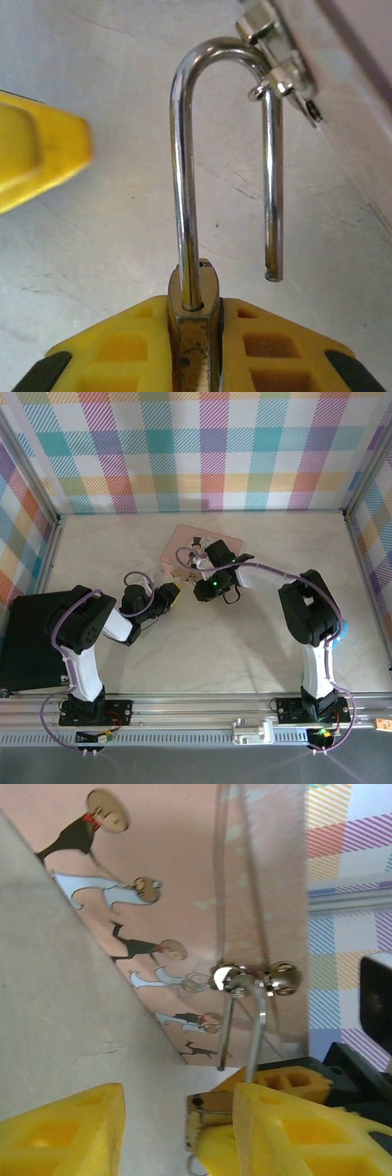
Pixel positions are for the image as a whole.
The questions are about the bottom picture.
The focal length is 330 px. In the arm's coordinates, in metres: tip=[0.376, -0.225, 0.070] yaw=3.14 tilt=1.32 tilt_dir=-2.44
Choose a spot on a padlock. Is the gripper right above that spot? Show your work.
Padlock: at (209, 1117)
Where the gripper would land: (40, 1094)
Error right in the picture ≈ 0.048 m
Error up in the picture ≈ -0.013 m
Picture right, in the arm's axes = (cos(yaw), sin(yaw)) = (cos(3.14), sin(3.14)) = (-1.000, 0.002)
Picture up, in the arm's axes = (-sin(yaw), cos(yaw)) = (-0.002, -1.000)
Move = error right × picture right + error up × picture up = 0.048 × (-1.000, 0.002) + (-0.013) × (-0.002, -1.000) = (-0.048, 0.013) m
New position = tip + move = (0.376, -0.225) + (-0.048, 0.013) = (0.328, -0.212) m
Length of the move = √((-0.048)² + 0.013²) = 0.050 m
Lined up (within 0.02 m)? 0.050 ≥ 0.02, so no
